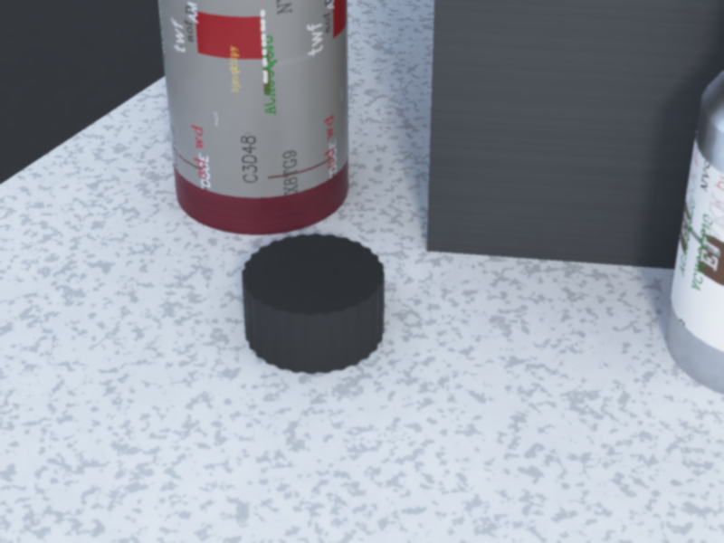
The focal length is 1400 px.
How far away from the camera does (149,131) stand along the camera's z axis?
1.744ft

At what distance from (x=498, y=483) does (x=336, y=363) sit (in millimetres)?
65

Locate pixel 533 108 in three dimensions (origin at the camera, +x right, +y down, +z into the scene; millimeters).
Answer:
(53, -50, 429)

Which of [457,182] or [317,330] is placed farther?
[457,182]

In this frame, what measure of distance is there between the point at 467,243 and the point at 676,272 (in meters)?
0.08

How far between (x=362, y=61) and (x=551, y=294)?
177 millimetres

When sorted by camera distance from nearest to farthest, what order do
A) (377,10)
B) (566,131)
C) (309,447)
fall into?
1. (309,447)
2. (566,131)
3. (377,10)

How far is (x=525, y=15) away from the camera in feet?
1.35

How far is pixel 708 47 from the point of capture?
0.41 meters

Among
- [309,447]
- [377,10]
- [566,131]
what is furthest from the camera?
[377,10]

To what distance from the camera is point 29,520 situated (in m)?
0.36

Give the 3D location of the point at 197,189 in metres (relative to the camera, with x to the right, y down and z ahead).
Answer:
(-0.055, -0.028, 0.471)

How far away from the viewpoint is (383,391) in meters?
0.41

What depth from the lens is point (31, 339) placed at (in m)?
0.42

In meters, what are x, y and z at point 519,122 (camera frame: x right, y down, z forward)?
(0.049, -0.046, 0.433)

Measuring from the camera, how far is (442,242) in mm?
462

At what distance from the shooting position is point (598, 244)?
0.45 m

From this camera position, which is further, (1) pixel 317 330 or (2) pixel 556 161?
(2) pixel 556 161

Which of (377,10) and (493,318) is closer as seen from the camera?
(493,318)

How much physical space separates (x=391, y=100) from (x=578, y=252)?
5.05 inches

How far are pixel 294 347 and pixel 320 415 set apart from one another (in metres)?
0.02

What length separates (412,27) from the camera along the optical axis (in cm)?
60.7

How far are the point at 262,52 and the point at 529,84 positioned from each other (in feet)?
0.27
